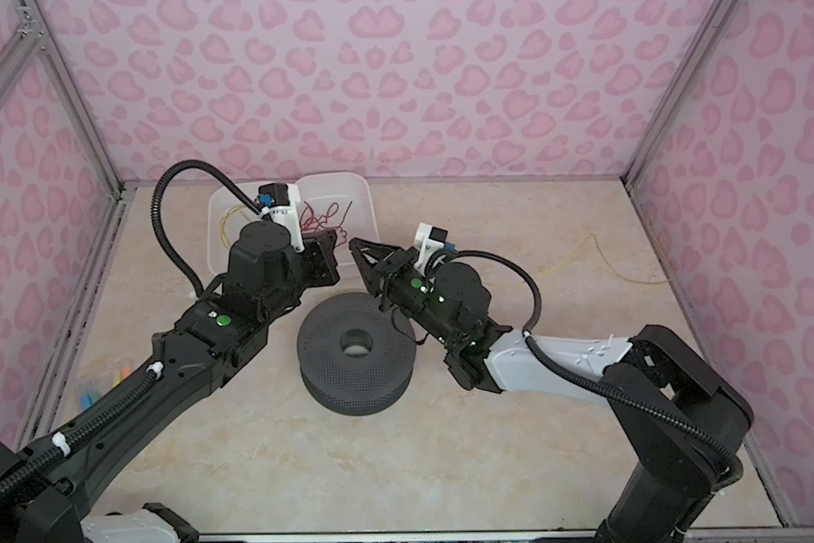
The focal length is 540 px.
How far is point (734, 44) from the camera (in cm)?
93.8
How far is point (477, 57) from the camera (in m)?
1.040
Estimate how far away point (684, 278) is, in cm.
110.1
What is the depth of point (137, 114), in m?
1.127
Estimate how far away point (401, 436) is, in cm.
87.1
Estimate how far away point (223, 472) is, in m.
0.839
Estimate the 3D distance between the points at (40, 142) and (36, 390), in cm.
44.8
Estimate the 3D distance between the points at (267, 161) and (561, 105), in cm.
63.9
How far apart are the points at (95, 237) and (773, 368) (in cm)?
130.5
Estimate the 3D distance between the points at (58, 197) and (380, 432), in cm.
75.6
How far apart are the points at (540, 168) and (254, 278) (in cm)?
89.2
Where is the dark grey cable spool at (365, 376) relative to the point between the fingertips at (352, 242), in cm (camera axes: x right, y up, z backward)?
2.2, -21.4, -4.1
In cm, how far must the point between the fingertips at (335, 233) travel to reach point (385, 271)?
10.3
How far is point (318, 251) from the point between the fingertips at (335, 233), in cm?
10.9
